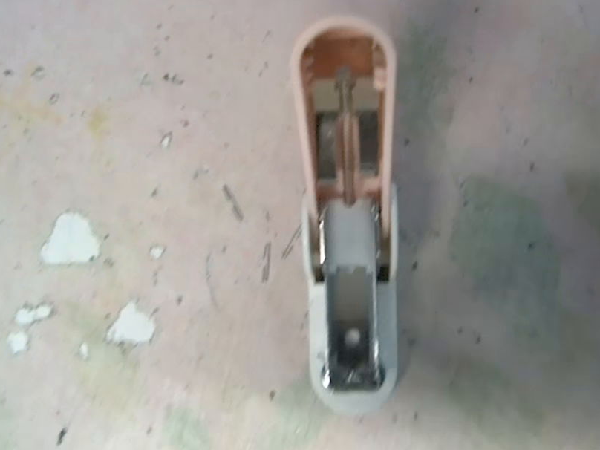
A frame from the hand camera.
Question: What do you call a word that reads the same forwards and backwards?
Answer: It's called a palindrome.

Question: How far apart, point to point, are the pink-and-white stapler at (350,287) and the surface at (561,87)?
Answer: 3.6 in.

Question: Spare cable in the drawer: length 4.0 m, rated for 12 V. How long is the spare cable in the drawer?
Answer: 4.0 m

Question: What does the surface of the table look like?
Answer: Worn, with stains and chipped patches

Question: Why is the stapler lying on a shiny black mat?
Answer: It isn't on a black mat; it's on a pale, pinkish worn surface.

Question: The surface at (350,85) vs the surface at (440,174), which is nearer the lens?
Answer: The surface at (350,85).

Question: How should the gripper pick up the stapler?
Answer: Grip it gently across the sides of its body, keeping clear of the open hinge and metal parts.

